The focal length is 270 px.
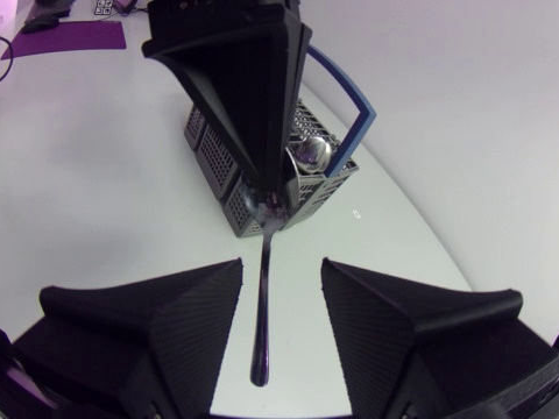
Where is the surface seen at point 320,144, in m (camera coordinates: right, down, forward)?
(0.042, -0.065, 0.261)

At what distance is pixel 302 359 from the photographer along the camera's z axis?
0.268 meters

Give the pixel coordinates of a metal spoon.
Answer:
[262, 296]

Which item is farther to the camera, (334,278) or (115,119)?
(115,119)

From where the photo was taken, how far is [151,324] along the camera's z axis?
5.0 centimetres

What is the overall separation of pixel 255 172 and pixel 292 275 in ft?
0.802

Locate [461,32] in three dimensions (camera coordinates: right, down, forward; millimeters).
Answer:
(460, -442, 433)

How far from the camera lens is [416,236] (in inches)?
22.14

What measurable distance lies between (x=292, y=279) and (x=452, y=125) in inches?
21.81

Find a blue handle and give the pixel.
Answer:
[361, 120]

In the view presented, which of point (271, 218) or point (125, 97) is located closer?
point (271, 218)

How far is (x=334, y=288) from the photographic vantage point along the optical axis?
0.359 feet

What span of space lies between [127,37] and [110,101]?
342 millimetres

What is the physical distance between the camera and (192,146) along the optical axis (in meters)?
0.383

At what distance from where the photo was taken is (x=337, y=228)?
1.439 ft

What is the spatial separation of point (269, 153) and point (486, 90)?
2.151ft

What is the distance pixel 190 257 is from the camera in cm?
28.5

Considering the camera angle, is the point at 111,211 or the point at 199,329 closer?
the point at 199,329

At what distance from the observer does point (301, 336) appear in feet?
0.942
